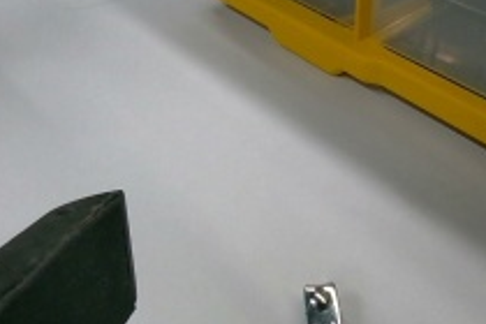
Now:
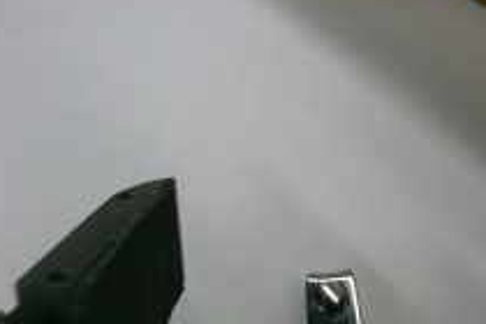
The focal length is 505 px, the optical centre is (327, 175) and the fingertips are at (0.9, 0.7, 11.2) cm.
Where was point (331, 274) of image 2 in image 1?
[320, 285]
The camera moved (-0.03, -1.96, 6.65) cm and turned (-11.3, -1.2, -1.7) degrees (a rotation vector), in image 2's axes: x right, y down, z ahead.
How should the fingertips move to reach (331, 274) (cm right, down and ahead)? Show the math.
Same point in image 1: (320, 285)
Lens distortion: small
Corrected for the turn = (320, 285) rotated by (11.3, 1.2, 1.7) degrees = (329, 184)
Disparity in y = 184 - 274 = -90 px
Pixels from centre = 184 - 175 = 9 px
Depth = (focal length × move down - pixels from centre × move ahead) / disparity = (505 × (-1.96) - 9 × 6.65) / (-90) = (-989.8 - 59.85) / (-90) = -1049.65 / (-90) = 11.7 cm
Right of the camera = (x - centre x) × depth / focal length = (331 - 327) × 11.7 / 505 = 0.1 cm
Down from the camera = (y - centre y) × depth / focal length = (274 - 175) × 11.7 / 505 = 2.3 cm
From the fingertips = (right, down, depth) - fingertips = (0.1, 2.3, 11.7) - (0.9, 0.7, 11.2) = (-0.8, 1.6, 0.5) cm
Is that point where the fingertips would close? maybe
